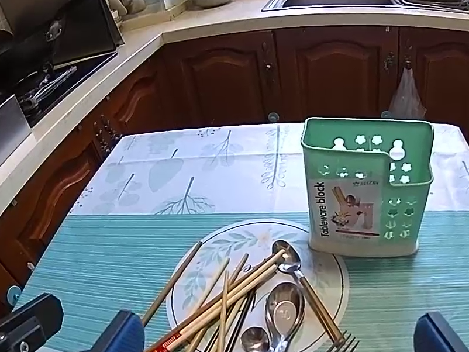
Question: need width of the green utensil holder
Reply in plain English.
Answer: Width-wise, the green utensil holder comes in at 13.2 cm.

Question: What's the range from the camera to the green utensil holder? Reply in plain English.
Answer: Measured from the camera, the green utensil holder is 35.7 cm away.

